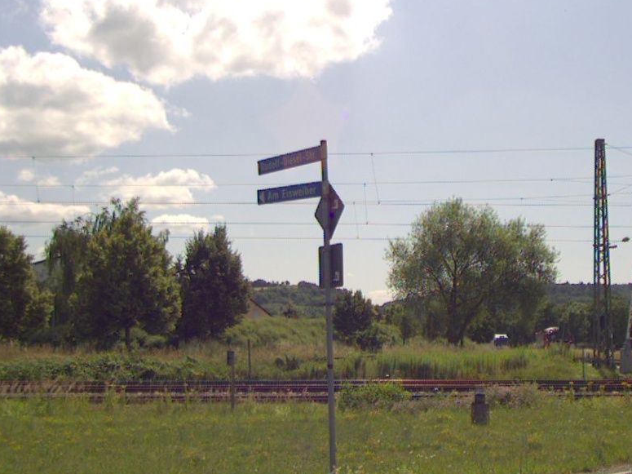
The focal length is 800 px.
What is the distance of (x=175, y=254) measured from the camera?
57.0 meters

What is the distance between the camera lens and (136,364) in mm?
37077

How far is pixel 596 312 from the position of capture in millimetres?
41400

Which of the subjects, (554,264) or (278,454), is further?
(554,264)

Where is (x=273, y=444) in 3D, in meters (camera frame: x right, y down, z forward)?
(-0.68, 3.18, 12.57)

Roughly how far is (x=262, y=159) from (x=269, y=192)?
1.39 feet

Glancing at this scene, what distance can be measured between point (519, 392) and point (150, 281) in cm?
2882

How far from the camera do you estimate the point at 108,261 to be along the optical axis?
50.0 metres

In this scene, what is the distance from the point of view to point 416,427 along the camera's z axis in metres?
14.6

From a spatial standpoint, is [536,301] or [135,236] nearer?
[135,236]

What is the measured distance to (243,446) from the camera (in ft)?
40.9

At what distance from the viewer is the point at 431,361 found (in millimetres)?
38327

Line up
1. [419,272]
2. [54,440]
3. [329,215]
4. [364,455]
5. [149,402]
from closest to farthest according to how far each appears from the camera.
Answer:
[329,215], [364,455], [54,440], [149,402], [419,272]

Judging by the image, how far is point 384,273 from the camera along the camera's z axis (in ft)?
215

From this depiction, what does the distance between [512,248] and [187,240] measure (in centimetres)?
2486

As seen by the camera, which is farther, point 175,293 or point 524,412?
point 175,293

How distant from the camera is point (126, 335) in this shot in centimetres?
4803

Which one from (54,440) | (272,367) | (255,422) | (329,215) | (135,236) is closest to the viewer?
(329,215)

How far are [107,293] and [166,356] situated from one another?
10371mm

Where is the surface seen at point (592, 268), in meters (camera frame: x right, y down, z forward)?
(13.70, 1.54, 39.86)

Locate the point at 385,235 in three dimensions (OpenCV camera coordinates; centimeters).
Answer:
(543, -10, 6300)

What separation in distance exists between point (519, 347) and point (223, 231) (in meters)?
25.8

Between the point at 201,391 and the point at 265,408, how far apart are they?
16.6 feet
